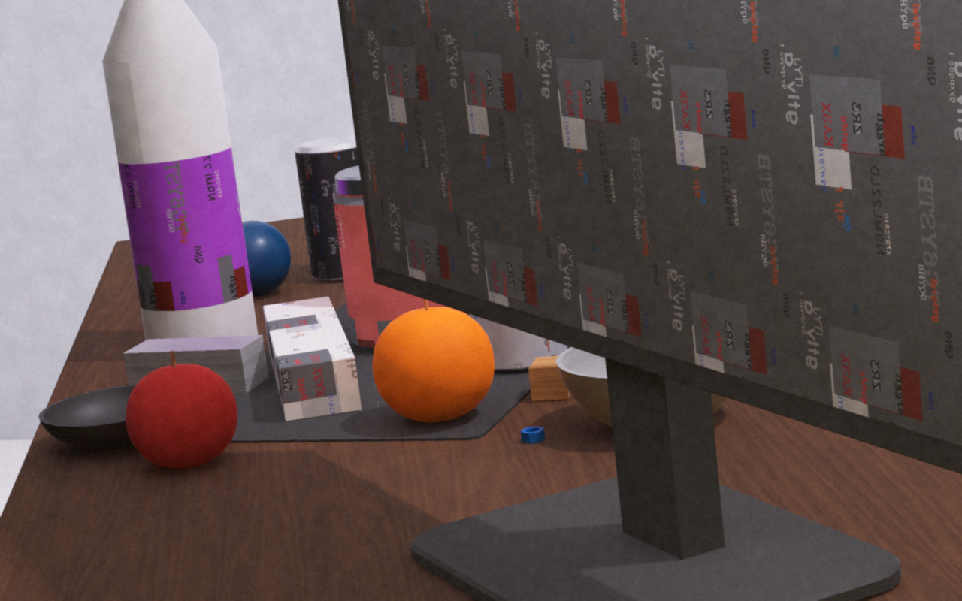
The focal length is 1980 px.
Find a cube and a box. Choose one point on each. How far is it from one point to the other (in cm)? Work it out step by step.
Cube: pixel (546, 381), depth ≈ 129.4 cm
Box: pixel (311, 359), depth ≈ 131.9 cm
Offset across the image ≈ 15.6 cm
Depth offset = 131.9 − 129.4 = 2.5 cm
Total distance = √(offset across the image² + depth offset²) = √(15.6² + 2.5²) = 15.8 cm
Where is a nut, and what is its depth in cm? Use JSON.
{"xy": [533, 435], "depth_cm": 120.7}
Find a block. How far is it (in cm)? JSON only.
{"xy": [209, 352], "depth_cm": 140.4}
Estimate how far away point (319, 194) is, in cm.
173.7
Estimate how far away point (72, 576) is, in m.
1.06
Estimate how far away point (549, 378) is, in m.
1.29
